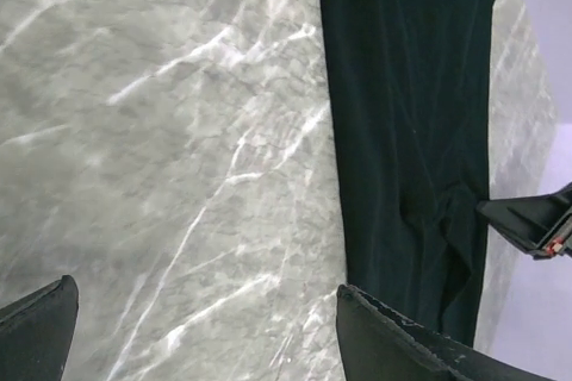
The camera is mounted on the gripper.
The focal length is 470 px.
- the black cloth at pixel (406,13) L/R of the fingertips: right
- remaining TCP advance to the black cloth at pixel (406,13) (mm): 272
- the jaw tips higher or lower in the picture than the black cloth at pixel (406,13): lower
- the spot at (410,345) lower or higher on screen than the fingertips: lower
